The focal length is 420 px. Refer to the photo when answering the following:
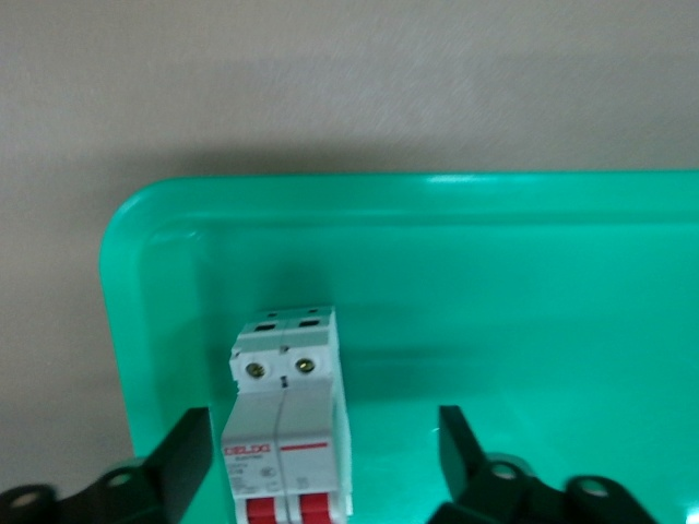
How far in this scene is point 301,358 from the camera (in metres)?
0.147

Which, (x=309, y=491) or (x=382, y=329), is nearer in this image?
(x=309, y=491)

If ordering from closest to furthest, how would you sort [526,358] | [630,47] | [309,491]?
[309,491], [630,47], [526,358]

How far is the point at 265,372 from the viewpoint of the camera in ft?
0.485

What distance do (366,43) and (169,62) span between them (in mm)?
75

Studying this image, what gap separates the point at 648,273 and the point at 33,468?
30.9cm

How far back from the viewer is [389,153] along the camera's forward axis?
0.169 m

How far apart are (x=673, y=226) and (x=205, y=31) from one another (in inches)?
8.00

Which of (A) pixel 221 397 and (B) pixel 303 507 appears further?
(A) pixel 221 397

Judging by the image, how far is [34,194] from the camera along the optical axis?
173mm

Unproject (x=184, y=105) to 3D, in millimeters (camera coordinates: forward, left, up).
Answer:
(163, 65, 62)

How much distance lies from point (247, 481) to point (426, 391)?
95mm

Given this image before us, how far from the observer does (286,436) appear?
0.130 metres

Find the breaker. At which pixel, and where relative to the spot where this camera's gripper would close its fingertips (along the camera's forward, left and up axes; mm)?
[287, 436], offset (-33, 9, 6)

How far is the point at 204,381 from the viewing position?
19.2cm

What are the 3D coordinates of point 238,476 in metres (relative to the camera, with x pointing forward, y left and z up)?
(0.133, 0.036, -0.068)

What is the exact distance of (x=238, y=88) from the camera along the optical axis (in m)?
0.161

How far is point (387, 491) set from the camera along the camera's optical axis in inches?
8.51
